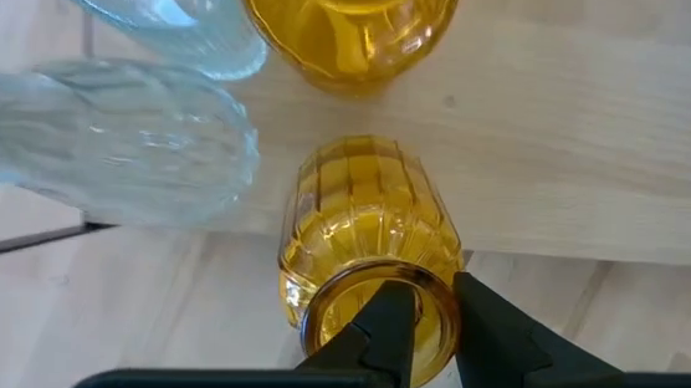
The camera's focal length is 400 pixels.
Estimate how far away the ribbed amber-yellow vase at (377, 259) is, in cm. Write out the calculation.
Real size ~ 4.9 cm
Opposite edges: (280, 253), (463, 266)
Size in pixels = sqrt((463 - 280)**2 + (266 - 253)**2) = 183 px
Distance from the camera = focal length * real size / size in pixels = 400 * 4.9 / 183 = 10.7 cm
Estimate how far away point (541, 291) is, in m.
0.28
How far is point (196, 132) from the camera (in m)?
0.14
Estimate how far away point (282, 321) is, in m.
0.26
